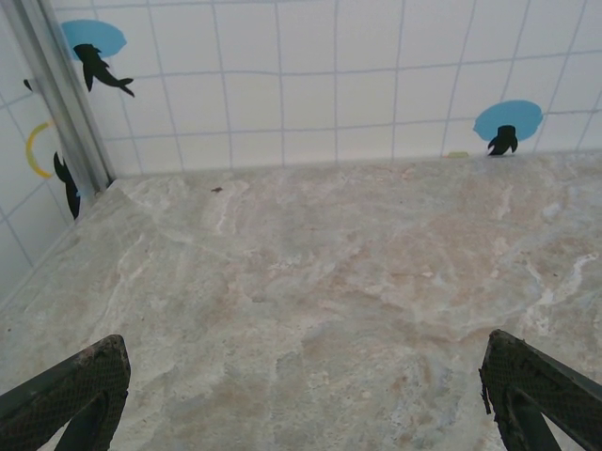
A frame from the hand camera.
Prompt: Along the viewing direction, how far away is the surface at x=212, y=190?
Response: 17.7 inches.

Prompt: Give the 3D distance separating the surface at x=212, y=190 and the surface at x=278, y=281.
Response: My estimate is 7.3 inches.

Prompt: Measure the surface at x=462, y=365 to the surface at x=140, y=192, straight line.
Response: Approximately 15.7 inches.

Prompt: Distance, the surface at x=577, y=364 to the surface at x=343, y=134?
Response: 14.4 inches

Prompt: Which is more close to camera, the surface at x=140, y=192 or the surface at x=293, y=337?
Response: The surface at x=293, y=337.

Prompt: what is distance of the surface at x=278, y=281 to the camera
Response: Close to 12.3 inches.

